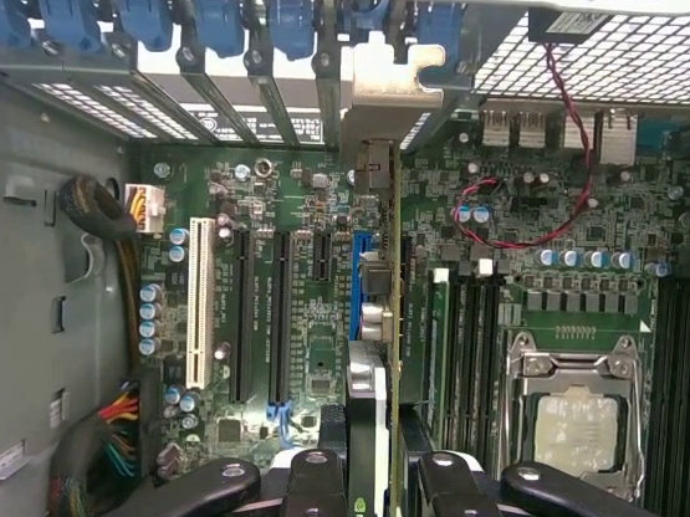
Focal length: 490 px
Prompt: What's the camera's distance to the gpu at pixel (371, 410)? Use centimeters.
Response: ~13.0 centimeters

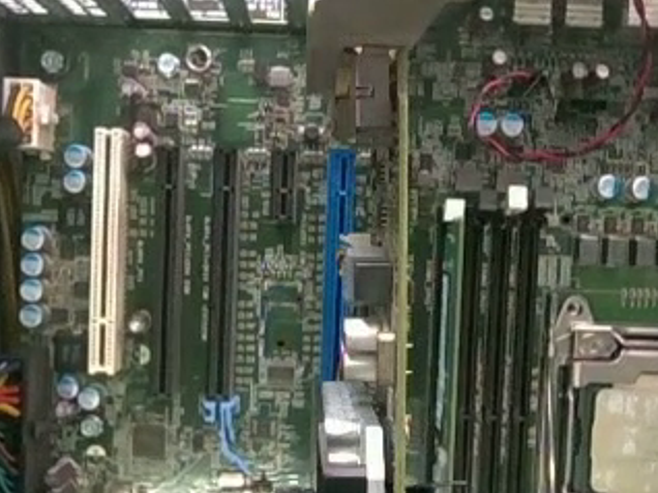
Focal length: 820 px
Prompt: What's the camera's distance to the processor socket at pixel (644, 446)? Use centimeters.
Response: ~29.5 centimeters

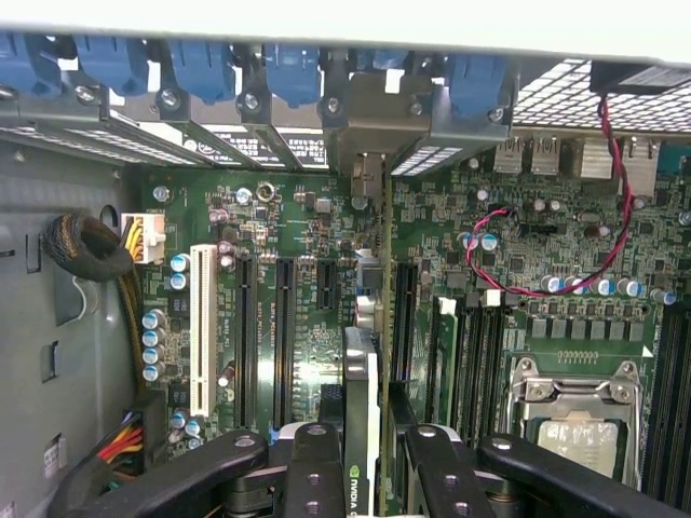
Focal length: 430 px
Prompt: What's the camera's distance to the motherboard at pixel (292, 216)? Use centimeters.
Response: ~21.6 centimeters

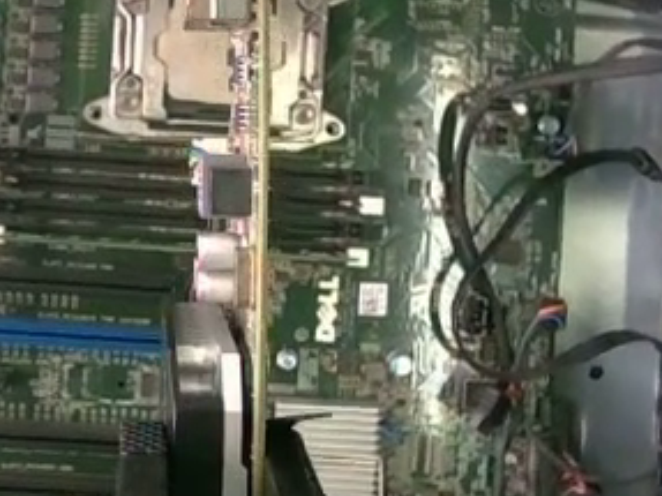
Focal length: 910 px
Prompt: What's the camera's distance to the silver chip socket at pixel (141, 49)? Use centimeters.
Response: ~34.4 centimeters

